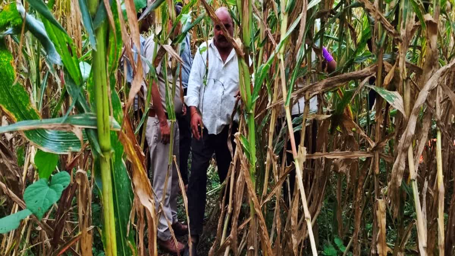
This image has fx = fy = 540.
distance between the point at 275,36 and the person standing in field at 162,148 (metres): 1.58
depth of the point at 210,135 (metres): 4.10
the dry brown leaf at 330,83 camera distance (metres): 2.48
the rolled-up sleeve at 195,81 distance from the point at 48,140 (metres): 2.25
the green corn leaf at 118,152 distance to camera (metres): 1.91
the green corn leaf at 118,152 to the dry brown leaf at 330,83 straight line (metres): 1.07
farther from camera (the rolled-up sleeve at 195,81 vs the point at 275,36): rolled-up sleeve at 195,81
